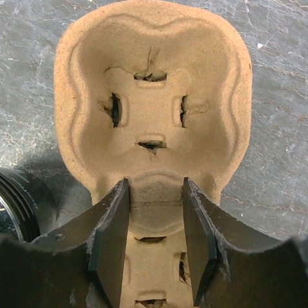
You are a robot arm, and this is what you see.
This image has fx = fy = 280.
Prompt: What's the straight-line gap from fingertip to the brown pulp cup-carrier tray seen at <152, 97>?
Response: 6.4 centimetres

